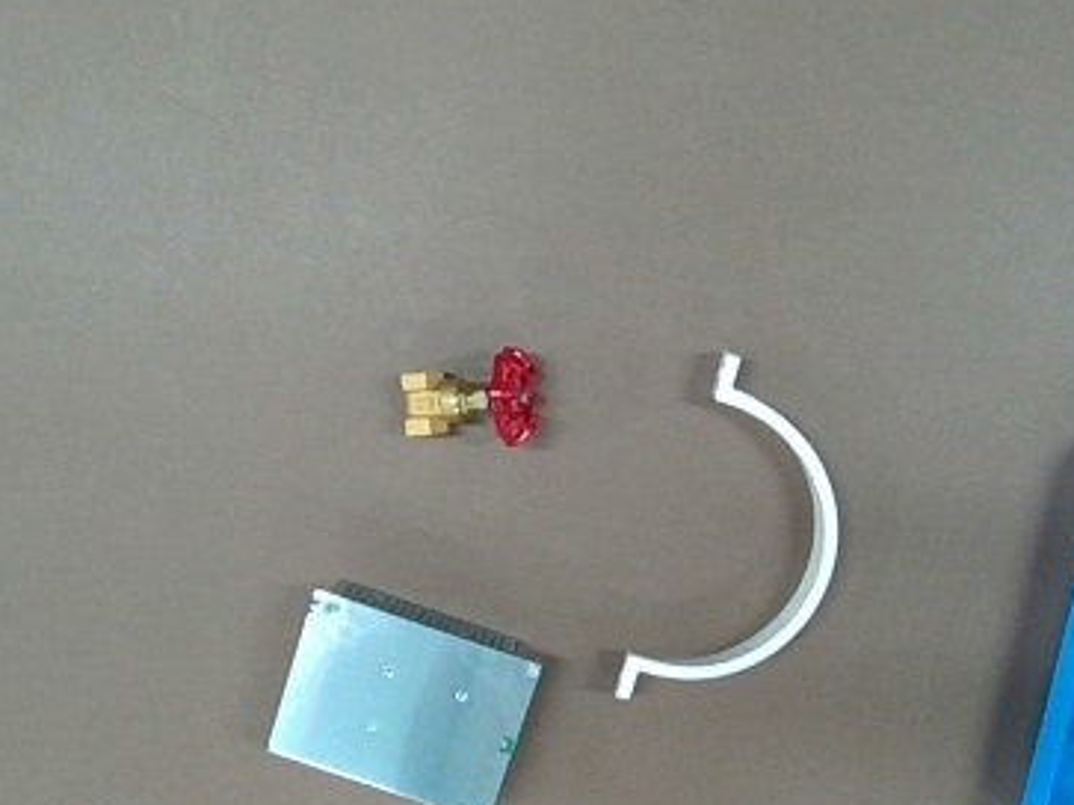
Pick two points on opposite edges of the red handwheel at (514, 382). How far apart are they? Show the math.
Physical size ~ 5.1 cm
Edge pixels: (514, 347), (514, 445)
Apparent size = 445 - 347 = 98 px
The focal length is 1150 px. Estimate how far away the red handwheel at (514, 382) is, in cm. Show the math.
Distance = focal length * physical size / apparent size = 1150 * 5.1 / 98 = 59.8 cm
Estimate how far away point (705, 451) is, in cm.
63.8
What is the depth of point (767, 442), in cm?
63.6
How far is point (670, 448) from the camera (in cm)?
63.8
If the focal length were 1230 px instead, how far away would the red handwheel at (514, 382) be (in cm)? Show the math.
Distance = focal length * physical size / apparent size = 1230 * 5.1 / 98 = 64.0 cm
